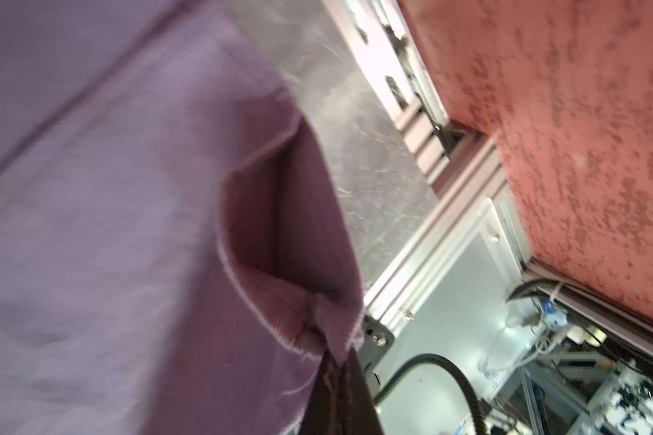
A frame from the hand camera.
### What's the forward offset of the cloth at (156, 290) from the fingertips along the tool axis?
74 millimetres

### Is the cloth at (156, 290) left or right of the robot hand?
left

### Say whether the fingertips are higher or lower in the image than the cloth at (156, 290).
lower

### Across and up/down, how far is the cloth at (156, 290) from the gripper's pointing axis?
left 111 millimetres and down 34 millimetres

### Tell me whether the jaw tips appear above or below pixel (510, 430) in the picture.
above

